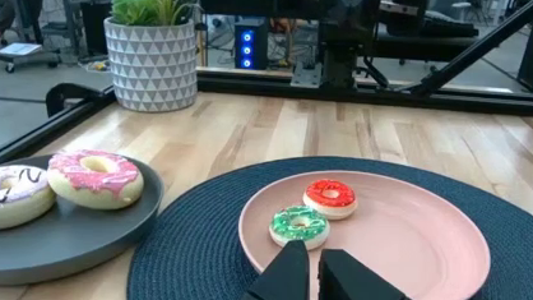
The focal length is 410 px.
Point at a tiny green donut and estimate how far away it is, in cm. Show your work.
Pixel: (297, 222)
Endpoints: (270, 223), (328, 223)
Size in pixels = 328 − 270 = 58 px
Real size ≈ 4.9 cm
Distance = focal length × real size / size in pixels = 410 × 4.9 / 58 = 34.6 cm
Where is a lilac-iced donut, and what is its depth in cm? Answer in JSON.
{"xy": [0, 197], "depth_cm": 35.9}
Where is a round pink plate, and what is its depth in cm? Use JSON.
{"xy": [408, 234], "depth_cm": 37.0}
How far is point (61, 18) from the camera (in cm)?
448.9
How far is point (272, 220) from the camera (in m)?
0.359
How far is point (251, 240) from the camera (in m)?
0.330
